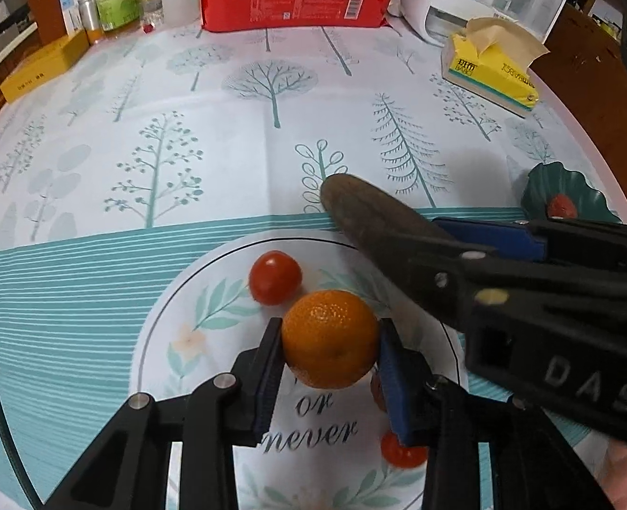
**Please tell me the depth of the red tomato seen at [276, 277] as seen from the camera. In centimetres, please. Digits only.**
15.3

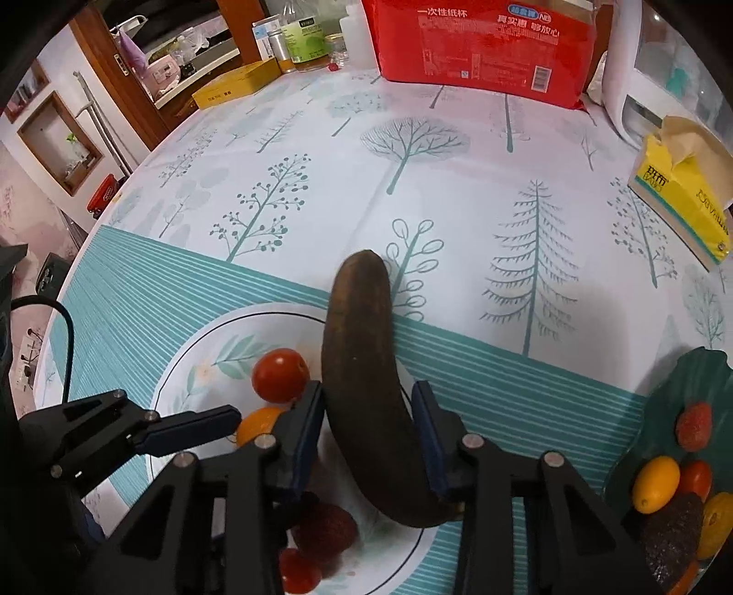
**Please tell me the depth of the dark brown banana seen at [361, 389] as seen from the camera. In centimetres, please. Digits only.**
10.8

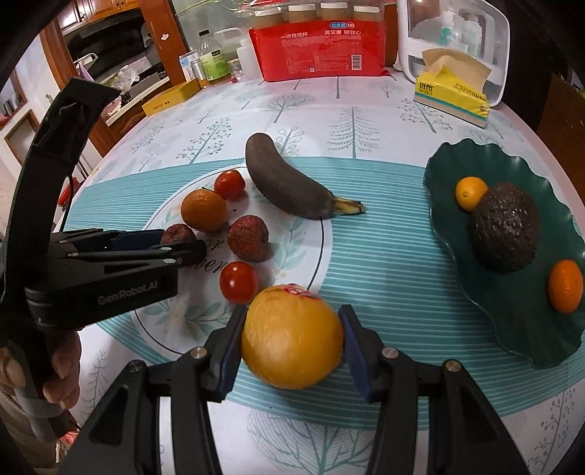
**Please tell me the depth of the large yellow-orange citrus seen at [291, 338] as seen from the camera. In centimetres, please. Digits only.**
8.5

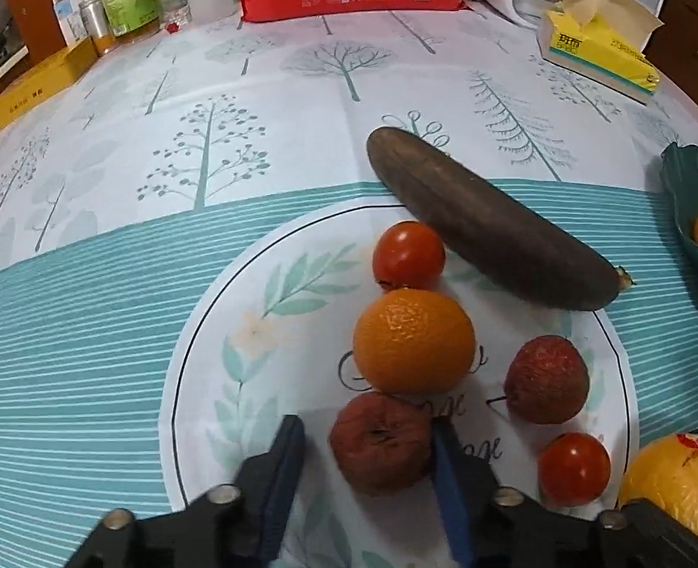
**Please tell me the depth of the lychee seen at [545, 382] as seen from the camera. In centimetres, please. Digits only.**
10.6

